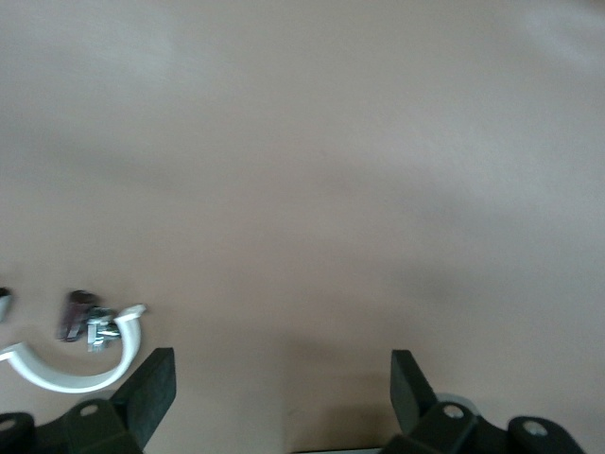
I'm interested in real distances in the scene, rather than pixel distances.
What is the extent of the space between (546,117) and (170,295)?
51.9cm

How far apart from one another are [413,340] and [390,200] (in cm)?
21.2

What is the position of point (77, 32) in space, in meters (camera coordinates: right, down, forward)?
(-0.240, -0.208, 0.381)

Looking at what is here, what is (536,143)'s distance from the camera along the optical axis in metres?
0.45

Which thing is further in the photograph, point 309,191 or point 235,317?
point 235,317

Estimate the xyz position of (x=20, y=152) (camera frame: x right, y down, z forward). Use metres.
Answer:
(-0.325, -0.089, 0.413)

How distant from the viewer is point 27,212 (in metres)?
0.43

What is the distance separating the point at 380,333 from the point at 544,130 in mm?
334

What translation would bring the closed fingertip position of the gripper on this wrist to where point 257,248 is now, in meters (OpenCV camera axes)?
(-0.050, -0.040, 0.301)

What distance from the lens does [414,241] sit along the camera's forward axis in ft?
1.56

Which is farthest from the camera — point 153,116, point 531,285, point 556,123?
point 531,285

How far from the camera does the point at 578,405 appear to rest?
58.1 cm

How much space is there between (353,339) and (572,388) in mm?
368

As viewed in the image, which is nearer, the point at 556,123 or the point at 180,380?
the point at 556,123

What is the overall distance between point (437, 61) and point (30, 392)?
0.68 meters

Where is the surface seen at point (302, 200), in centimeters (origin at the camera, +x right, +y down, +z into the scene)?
(-0.4, -3.7, 45.1)

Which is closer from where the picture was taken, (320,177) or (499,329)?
(320,177)

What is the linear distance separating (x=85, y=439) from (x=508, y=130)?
493 mm

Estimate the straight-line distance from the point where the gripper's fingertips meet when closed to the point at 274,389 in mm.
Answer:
406

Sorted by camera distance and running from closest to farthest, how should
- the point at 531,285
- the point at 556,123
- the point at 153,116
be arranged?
the point at 153,116 < the point at 556,123 < the point at 531,285

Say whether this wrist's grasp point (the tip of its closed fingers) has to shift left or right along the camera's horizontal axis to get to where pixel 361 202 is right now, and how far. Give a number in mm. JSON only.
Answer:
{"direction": "right", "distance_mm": 80}

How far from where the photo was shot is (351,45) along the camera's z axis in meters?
0.40

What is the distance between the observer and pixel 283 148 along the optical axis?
431 millimetres

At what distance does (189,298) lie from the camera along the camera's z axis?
48.1 centimetres

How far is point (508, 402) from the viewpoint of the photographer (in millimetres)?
570

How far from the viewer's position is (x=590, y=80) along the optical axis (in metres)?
0.43

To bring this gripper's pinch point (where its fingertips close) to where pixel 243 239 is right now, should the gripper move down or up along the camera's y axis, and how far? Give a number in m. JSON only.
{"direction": "up", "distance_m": 0.051}
